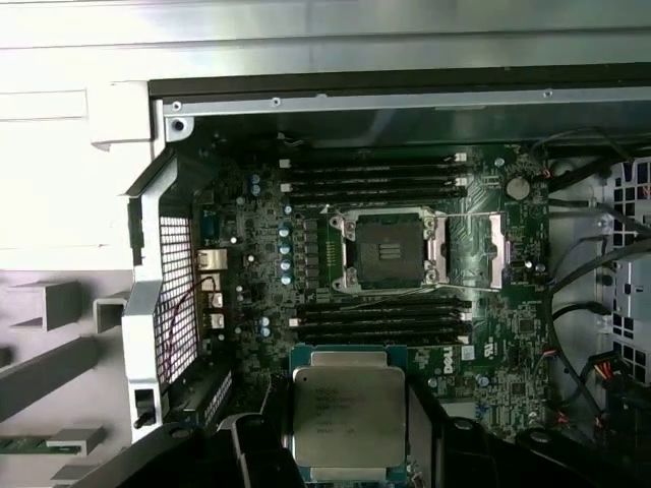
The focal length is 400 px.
Prompt: Does point (522, 320) appear deeper in the image than the cpu at (348, 416)? Answer yes or no.
Response: Yes.

Prompt: What's the range from the camera to point (87, 52) (centimeters)? Leave out the unit.
Response: 36.4

Prompt: Is point (648, 312) less than 60 cm away from where the picture was taken? Answer yes or no.
Response: Yes.

Prompt: What depth would a depth sensor at the camera report for point (408, 404) (centimeters)? Leave out the unit.
Response: 15.1

Prompt: the depth at point (89, 22) (centimeters)? Leave out the unit.
Response: 36.2

